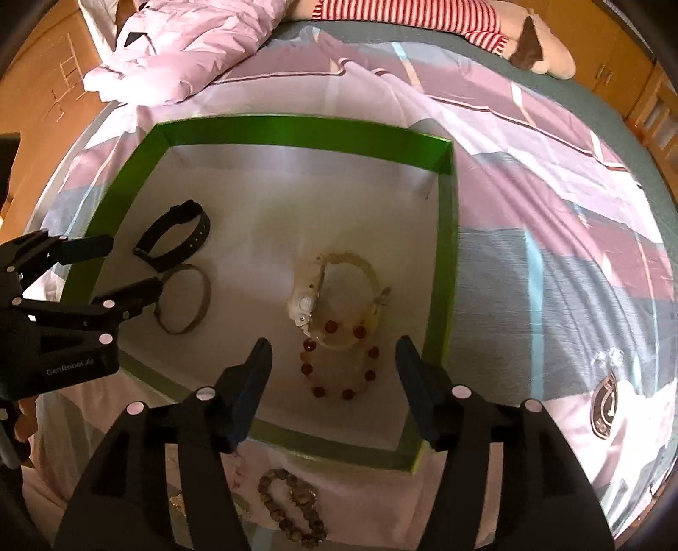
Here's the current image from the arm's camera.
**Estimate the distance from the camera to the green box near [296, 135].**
186 millimetres

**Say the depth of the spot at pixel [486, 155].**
222 millimetres

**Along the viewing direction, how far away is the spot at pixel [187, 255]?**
196 millimetres

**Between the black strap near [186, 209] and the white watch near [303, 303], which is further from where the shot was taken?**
the black strap

